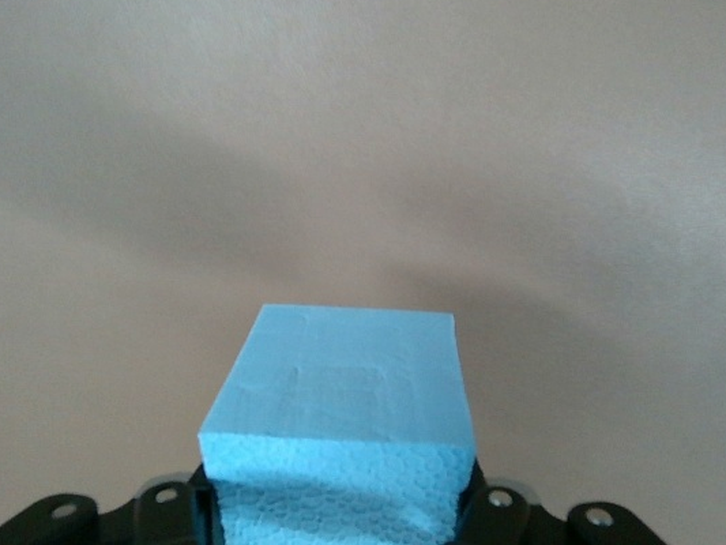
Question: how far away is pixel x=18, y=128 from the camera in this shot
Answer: 300 mm.

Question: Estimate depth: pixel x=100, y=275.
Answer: 322 mm.

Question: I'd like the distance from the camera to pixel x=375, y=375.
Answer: 129 mm.

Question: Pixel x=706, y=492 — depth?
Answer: 334 mm.

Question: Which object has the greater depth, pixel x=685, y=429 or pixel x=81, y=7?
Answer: Pixel x=685, y=429.

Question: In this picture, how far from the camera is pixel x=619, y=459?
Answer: 332 mm.

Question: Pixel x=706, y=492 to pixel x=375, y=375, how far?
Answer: 324 mm.

